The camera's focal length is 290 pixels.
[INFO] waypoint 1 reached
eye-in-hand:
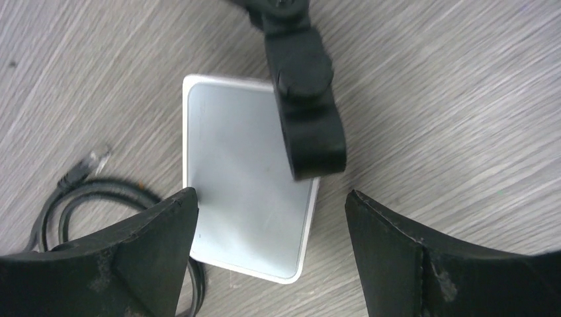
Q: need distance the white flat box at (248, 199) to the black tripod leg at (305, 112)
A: Straight-line distance, the white flat box at (248, 199) to the black tripod leg at (305, 112): 62 millimeters.
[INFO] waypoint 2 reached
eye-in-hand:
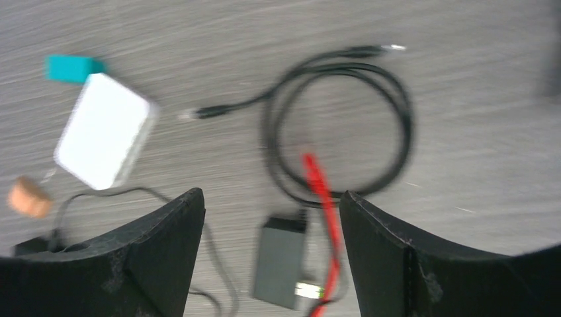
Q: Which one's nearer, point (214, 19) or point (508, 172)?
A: Of the two, point (214, 19) and point (508, 172), the one nearest the camera is point (508, 172).
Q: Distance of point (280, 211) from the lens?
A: The depth at point (280, 211) is 280 millimeters.
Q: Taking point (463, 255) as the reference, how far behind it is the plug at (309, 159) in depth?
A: Taking point (463, 255) as the reference, the plug at (309, 159) is farther away by 200 millimeters.
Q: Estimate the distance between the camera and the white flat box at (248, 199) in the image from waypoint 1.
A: The camera sees the white flat box at (248, 199) in the image from waypoint 1 at a depth of 147 millimeters.
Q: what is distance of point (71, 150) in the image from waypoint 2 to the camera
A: Looking through the camera, point (71, 150) in the image from waypoint 2 is about 292 millimeters away.
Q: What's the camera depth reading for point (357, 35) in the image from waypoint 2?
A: In camera coordinates, point (357, 35) in the image from waypoint 2 has a depth of 257 millimeters.
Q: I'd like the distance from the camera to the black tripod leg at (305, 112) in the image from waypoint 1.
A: The black tripod leg at (305, 112) in the image from waypoint 1 has a depth from the camera of 103 millimeters.
